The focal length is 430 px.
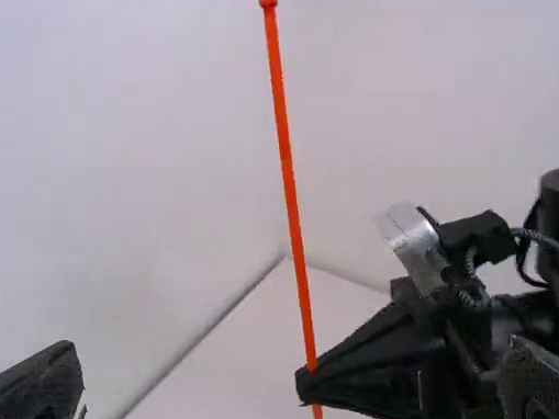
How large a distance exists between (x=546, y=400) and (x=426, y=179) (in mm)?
838

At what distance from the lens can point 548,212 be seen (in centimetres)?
23.4

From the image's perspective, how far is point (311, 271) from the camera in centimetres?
103.6

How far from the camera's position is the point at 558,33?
0.692 m

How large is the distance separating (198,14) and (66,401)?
1.756 ft

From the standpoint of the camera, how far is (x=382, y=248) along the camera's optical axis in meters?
0.966

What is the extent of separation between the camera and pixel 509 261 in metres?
0.853

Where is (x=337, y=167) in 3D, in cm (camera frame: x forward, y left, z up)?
(94.5, -12.9, 9.3)

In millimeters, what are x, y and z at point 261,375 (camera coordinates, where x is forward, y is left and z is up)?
(718, 29, -278)

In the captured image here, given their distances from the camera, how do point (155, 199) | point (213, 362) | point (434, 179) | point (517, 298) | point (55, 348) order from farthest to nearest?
point (434, 179), point (213, 362), point (155, 199), point (517, 298), point (55, 348)

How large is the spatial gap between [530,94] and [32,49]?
0.755m

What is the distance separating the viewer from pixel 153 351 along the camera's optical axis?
65.9 centimetres

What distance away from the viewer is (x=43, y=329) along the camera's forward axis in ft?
1.489

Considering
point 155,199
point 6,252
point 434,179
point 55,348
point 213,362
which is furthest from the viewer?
point 434,179

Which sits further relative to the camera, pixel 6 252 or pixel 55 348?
pixel 6 252

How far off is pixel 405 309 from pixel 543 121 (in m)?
0.666

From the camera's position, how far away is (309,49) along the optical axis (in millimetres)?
854

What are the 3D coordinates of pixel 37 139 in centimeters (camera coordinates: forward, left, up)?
(39.4, 22.1, 6.4)

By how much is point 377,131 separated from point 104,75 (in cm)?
58.2

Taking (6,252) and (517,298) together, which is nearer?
(517,298)

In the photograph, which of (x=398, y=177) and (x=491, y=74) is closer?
(x=491, y=74)

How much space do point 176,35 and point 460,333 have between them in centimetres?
45.7

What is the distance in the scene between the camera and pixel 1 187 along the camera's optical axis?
1.233 feet
